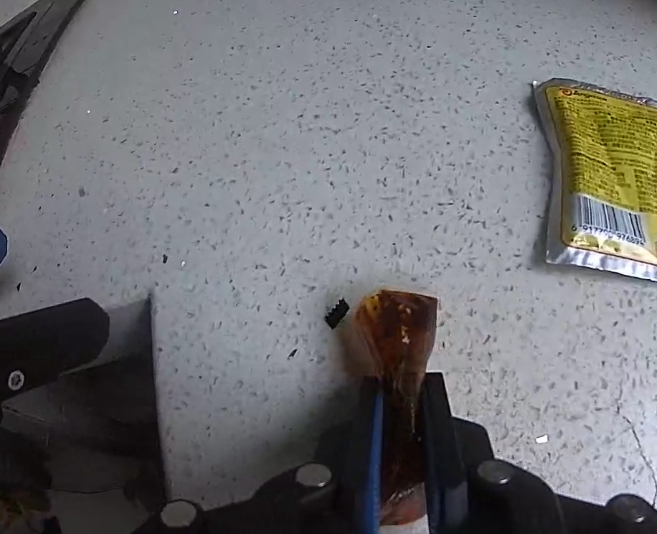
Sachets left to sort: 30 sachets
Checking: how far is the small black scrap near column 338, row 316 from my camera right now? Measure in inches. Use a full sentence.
The small black scrap near column 338, row 316 has a depth from the camera of 5 in.

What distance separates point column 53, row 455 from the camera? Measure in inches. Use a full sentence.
Point column 53, row 455 has a depth from the camera of 5 in.

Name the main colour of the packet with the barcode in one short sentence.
The packet with the barcode is mainly yellow.

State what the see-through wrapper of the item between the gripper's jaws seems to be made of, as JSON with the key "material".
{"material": "plastic"}

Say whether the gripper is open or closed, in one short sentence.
The gripper is closed around an item.

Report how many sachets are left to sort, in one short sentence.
There are 30 sachets left to sort.

